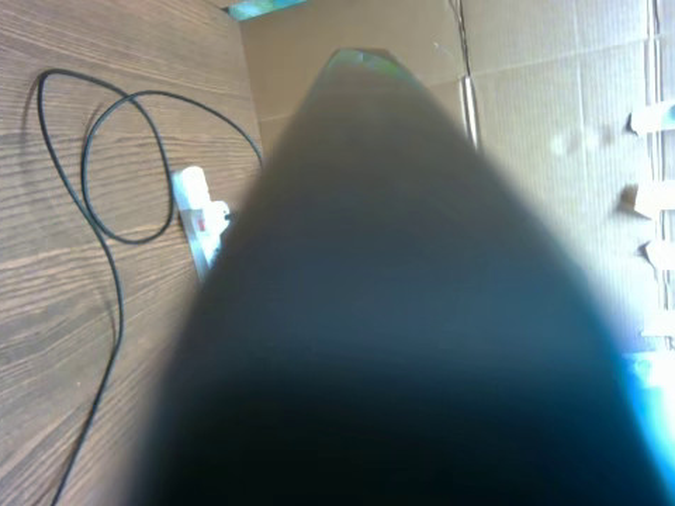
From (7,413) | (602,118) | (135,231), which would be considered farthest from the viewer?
(602,118)

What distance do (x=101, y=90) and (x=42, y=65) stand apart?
0.083m

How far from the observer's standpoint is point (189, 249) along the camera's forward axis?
68.8 cm

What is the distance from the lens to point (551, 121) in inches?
34.56

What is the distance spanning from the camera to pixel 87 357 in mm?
482

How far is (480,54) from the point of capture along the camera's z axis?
877 millimetres

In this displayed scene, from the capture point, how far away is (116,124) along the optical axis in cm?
56.9

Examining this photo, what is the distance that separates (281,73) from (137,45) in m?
0.390

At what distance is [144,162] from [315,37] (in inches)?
19.82

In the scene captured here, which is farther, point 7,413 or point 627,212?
point 627,212

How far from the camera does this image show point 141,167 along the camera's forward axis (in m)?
0.603

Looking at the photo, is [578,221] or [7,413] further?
[578,221]

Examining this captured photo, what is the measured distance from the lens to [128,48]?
0.607 meters

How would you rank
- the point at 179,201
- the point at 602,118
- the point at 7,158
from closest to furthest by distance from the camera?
the point at 7,158
the point at 179,201
the point at 602,118

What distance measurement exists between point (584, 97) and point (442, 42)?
28.1cm

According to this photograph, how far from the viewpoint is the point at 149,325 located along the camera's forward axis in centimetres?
58.5

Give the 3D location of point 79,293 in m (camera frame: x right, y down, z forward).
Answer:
(-0.280, 0.044, 0.482)

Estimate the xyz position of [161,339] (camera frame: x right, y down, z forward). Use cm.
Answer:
(-23.7, 11.6, 60.3)

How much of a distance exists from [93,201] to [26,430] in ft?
0.821

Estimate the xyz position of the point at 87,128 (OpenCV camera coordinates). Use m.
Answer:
(-0.293, -0.146, 0.521)

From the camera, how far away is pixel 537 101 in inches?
34.43

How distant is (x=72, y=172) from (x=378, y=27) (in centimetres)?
66.1

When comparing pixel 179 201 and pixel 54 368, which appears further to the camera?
pixel 179 201
